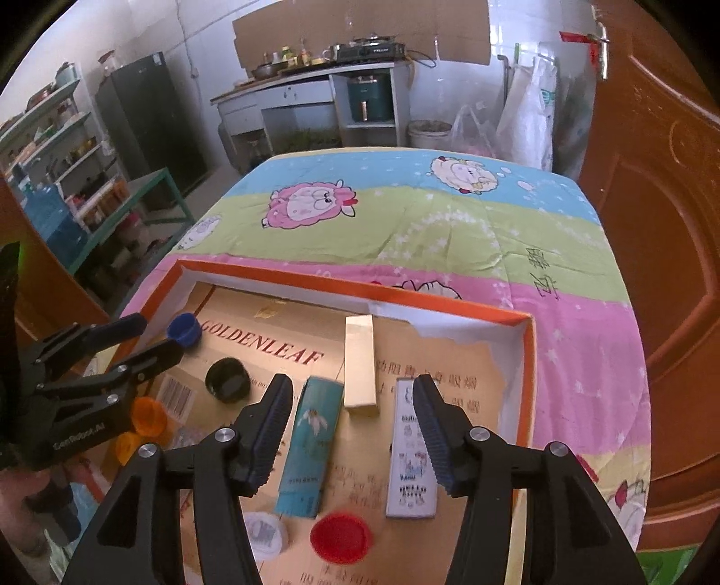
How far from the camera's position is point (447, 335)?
17.4cm

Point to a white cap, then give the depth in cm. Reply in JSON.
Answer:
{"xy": [266, 534], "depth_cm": 10.5}

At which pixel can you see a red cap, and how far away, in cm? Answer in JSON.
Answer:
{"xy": [342, 537], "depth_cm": 10.3}

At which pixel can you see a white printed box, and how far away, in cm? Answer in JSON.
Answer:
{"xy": [411, 458], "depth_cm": 12.4}

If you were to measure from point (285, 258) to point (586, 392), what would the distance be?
0.905 ft

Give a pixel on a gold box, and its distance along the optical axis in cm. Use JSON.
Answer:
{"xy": [360, 364], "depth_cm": 15.6}

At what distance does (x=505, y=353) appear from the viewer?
15.4 cm

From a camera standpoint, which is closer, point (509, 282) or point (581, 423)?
point (581, 423)

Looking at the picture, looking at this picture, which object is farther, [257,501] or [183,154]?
[183,154]

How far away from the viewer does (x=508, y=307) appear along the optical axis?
0.19 meters

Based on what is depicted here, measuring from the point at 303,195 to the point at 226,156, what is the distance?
2.57m

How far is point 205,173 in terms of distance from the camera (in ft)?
7.51

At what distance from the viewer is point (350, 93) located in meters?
1.21

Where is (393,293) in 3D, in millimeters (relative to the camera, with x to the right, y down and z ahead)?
(23, -9, 170)

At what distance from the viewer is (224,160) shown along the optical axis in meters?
2.22

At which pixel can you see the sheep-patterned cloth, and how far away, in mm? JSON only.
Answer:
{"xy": [427, 225], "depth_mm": 252}

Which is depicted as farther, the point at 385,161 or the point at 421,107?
the point at 421,107

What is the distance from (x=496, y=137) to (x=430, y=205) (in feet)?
3.84

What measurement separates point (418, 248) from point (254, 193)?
26.1cm

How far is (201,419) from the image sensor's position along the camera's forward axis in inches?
6.27

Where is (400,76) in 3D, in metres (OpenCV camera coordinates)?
(0.239, -1.217, 1.067)

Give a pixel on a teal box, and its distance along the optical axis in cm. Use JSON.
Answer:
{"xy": [310, 440], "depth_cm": 13.5}

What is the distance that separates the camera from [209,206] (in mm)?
1804
